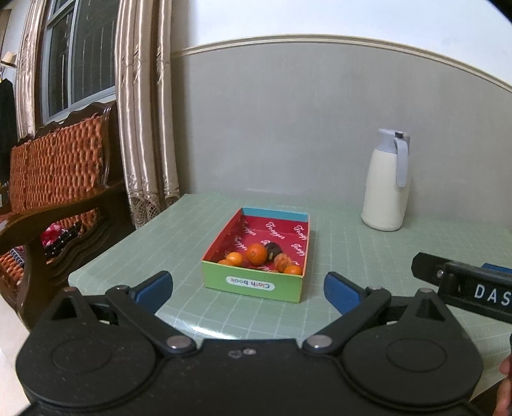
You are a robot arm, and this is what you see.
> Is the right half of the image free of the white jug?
no
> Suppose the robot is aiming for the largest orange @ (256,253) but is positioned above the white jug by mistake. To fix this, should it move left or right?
left
